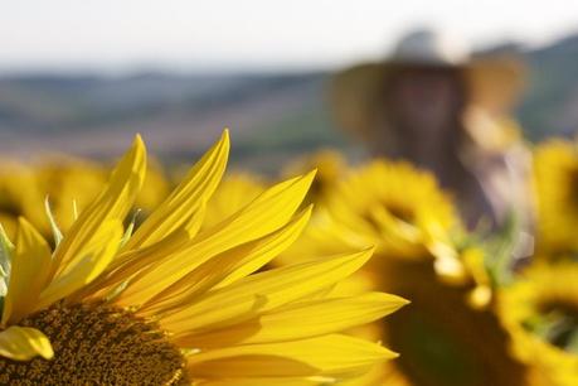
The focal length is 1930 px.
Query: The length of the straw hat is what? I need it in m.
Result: About 0.40 meters.
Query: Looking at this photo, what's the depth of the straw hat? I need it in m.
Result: About 3.86 meters.
